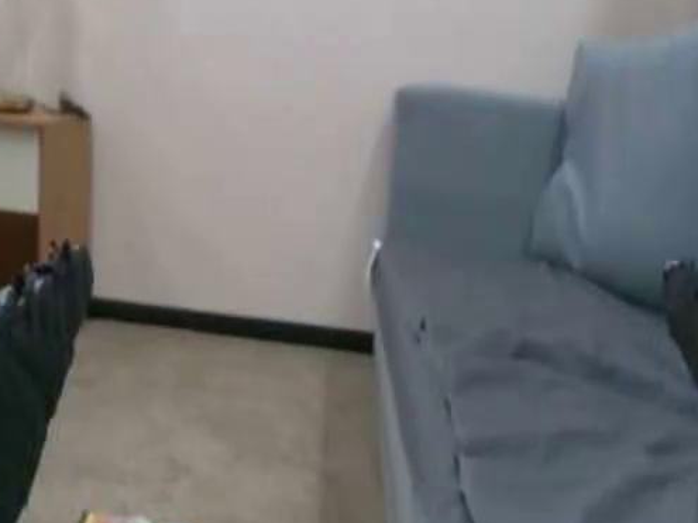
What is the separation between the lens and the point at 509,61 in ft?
6.16

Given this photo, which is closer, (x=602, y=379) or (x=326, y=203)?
(x=602, y=379)

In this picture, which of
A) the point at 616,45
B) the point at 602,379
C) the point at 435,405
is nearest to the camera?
the point at 435,405

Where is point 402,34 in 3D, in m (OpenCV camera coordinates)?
(0.143, -0.459, 1.867)

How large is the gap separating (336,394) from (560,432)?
1010mm

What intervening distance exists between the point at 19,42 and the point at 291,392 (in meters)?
1.05

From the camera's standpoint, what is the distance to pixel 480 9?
1.86 meters

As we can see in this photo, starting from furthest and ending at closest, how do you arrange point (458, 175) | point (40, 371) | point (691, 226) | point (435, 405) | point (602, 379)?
1. point (458, 175)
2. point (691, 226)
3. point (602, 379)
4. point (435, 405)
5. point (40, 371)

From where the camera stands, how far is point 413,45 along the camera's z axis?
187.2cm

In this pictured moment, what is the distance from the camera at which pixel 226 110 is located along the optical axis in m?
1.89

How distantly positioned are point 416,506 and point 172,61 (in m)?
1.45

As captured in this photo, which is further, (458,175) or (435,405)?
(458,175)

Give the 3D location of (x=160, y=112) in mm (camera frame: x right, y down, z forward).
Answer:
(-523, -311, 1888)

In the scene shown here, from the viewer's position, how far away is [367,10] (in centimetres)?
185.9

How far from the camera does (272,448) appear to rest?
143.0 cm

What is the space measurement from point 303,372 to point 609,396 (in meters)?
1.03

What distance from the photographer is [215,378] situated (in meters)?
1.69

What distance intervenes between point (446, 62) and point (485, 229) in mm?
373

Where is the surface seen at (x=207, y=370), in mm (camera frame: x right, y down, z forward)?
(-358, 206, 1732)

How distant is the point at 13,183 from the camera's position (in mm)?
1562

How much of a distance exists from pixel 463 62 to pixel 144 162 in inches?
35.43

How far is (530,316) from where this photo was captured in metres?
1.13

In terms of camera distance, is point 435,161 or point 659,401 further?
point 435,161
